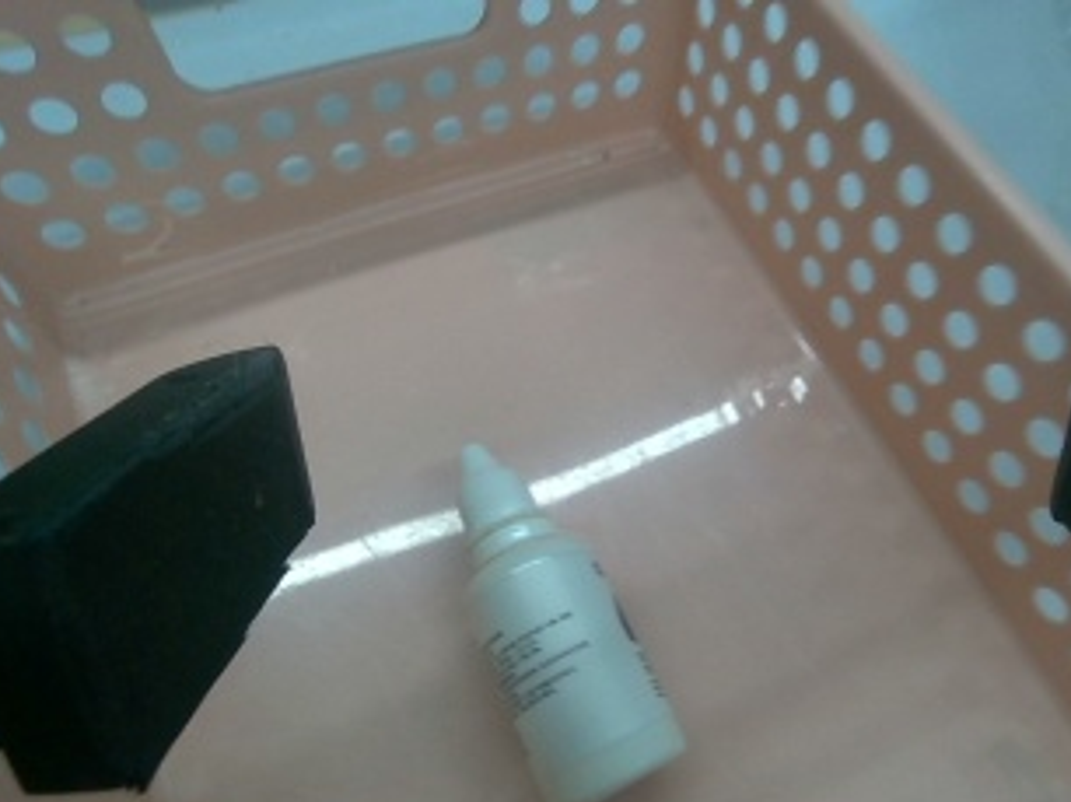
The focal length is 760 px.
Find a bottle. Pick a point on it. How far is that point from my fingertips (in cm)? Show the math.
Where the fingertips would meet: pixel (678, 388), depth ≈ 10.8 cm
Bottle: pixel (596, 716), depth ≈ 14.8 cm
Ahead = object depth - fingertip depth = 14.8 - 10.8 = 4.0 cm
Right of the fingertips ≈ -1.4 cm
Down from the fingertips ≈ 6.2 cm
Total distance = √(ahead² + right² + down²) = √(4.0² + (-1.4)² + 6.2²) = 7.5 cm
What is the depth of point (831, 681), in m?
0.183
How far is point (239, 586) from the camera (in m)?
0.071
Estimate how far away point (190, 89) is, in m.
0.184
